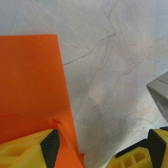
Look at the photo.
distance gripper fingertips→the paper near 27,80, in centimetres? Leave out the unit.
5.9
